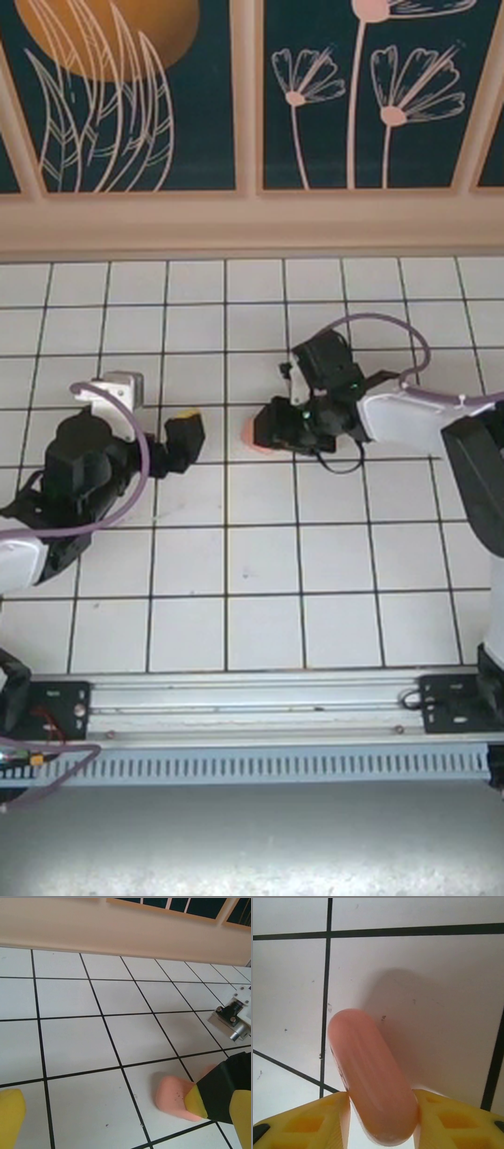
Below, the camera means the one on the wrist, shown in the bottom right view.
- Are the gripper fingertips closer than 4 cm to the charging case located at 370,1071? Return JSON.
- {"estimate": true}
